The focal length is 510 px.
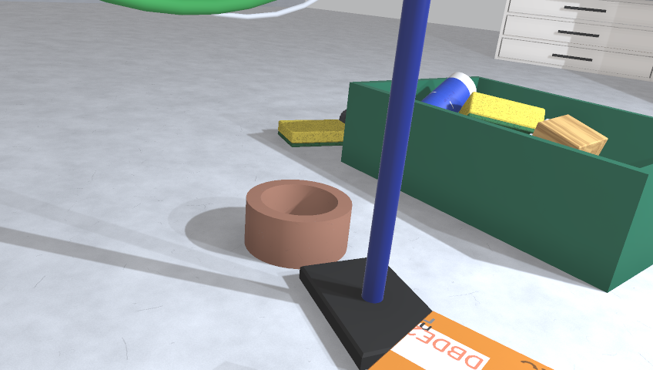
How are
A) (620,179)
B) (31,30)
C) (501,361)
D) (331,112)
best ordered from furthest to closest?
(31,30), (331,112), (620,179), (501,361)

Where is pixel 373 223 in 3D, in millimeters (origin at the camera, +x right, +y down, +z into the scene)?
(35, 29, 382)

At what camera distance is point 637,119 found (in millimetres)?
696

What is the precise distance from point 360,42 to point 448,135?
6.608 feet

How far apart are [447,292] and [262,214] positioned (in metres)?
0.181

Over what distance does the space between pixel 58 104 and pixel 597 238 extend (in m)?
0.880

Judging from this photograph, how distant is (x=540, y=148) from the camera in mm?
509

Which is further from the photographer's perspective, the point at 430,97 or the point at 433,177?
the point at 430,97

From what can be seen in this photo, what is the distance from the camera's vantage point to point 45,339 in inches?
13.75

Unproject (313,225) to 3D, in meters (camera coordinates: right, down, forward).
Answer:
(-0.011, 0.036, 0.452)

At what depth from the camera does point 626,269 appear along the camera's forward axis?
1.608 feet

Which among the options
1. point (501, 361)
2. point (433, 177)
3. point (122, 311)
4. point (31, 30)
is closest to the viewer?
point (501, 361)

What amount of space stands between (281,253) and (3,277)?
0.228 meters

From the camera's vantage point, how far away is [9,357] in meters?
0.331

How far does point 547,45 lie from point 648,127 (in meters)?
1.720

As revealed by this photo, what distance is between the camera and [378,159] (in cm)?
69.8

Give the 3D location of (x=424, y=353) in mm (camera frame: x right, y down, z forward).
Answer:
(50, 85, 256)

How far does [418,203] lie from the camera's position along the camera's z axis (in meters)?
0.641

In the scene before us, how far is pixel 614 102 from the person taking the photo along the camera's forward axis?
5.003ft

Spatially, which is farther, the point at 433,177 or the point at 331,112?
the point at 331,112

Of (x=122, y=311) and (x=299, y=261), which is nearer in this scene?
(x=122, y=311)

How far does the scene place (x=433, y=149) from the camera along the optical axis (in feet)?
2.028

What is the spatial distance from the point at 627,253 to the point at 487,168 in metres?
0.159
